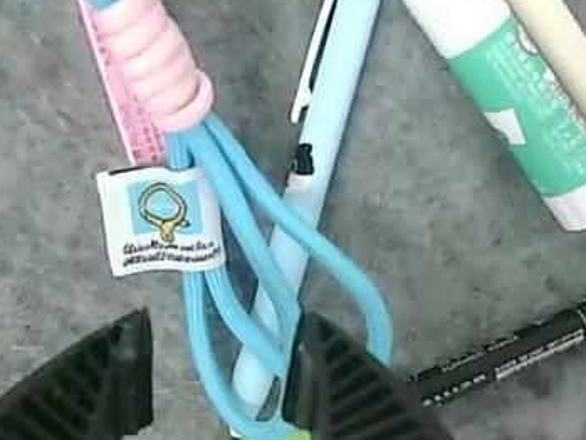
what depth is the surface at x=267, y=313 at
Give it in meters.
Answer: 0.203 meters
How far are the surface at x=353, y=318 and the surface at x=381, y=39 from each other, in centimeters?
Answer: 7.7 centimeters
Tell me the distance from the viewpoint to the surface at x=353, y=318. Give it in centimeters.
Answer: 21.7 centimeters
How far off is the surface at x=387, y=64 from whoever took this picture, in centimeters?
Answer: 21.0 centimeters
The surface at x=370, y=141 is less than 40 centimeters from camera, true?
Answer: yes
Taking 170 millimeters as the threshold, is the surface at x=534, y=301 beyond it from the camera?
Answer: yes
